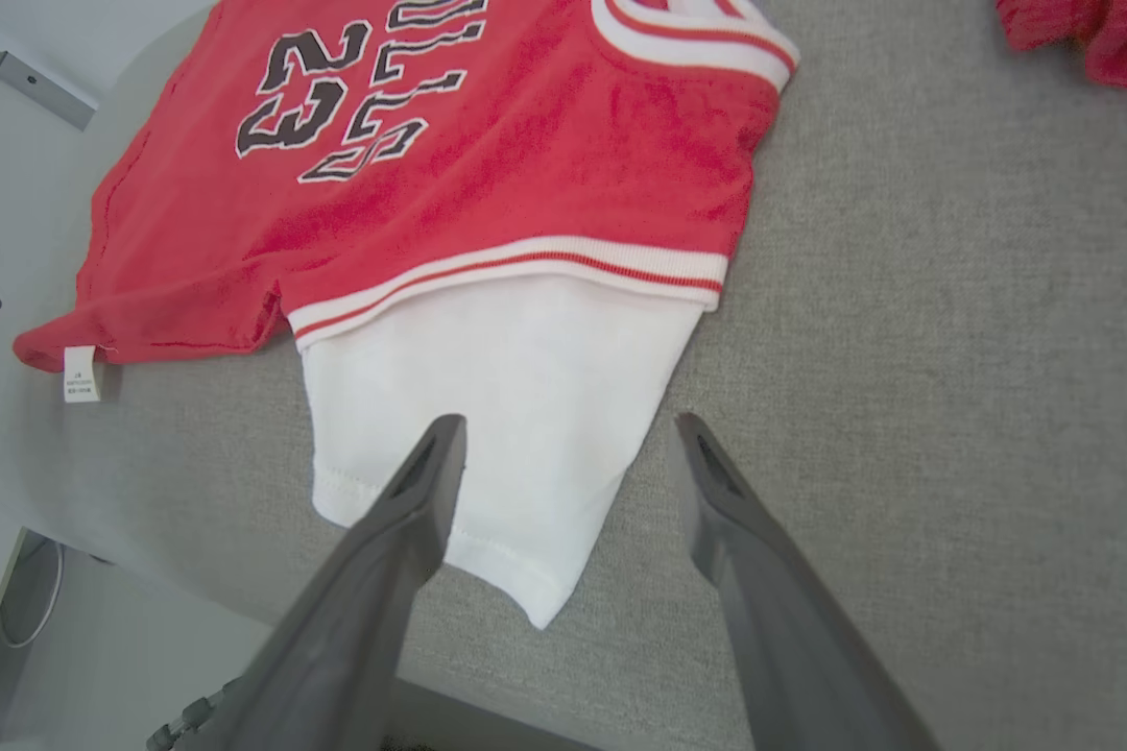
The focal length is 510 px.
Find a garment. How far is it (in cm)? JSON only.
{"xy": [433, 178], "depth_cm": 19.7}
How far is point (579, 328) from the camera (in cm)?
15.6
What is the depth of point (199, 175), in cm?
28.1
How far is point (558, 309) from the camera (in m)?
0.16
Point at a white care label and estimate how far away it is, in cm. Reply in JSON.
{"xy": [80, 382], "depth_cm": 27.0}
